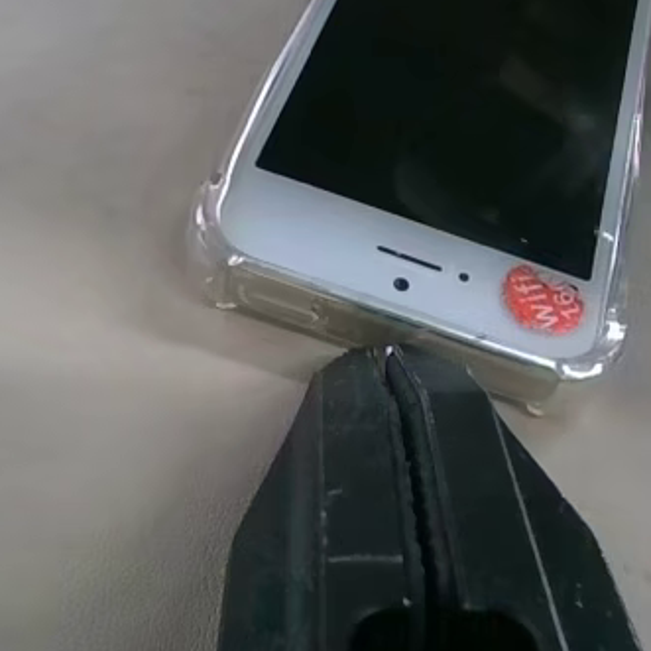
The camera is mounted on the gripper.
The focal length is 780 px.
### Determine whether the phone is down or up from the red round sticker in the image.
up

### Horizontal direction for moving the red round sticker to the phone? (left/right)
left

### What horizontal direction, left or right, takes the phone to the case seen at column 238, row 282 in this picture?
left

### The case seen at column 238, row 282 stays where it is. Does the phone need to move up or down in the image to get there?
down

### Would the robot find the red round sticker too wide for its fingers, which open to 21 millimeters? Yes or no?
no

